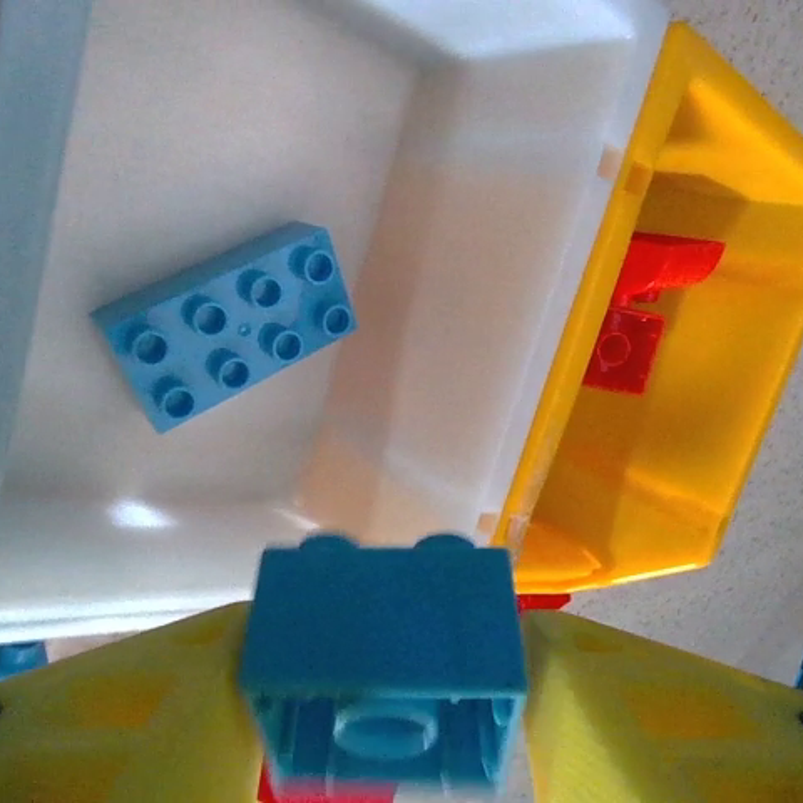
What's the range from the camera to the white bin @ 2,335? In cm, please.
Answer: In camera coordinates, the white bin @ 2,335 has a depth of 9.2 centimetres.
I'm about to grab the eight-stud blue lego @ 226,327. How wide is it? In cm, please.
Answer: The eight-stud blue lego @ 226,327 has a width of 3.4 centimetres.
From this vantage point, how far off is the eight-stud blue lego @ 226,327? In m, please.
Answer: The depth of the eight-stud blue lego @ 226,327 is 0.164 metres.
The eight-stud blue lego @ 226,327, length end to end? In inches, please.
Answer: The longest visible dimension of the eight-stud blue lego @ 226,327 is 2.4 inches.
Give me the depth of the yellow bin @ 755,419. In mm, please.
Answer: The yellow bin @ 755,419 lies at roughly 226 millimetres from the camera.
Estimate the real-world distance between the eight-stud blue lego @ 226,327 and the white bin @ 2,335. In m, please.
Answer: The straight-line distance between the eight-stud blue lego @ 226,327 and the white bin @ 2,335 is 0.074 metres.
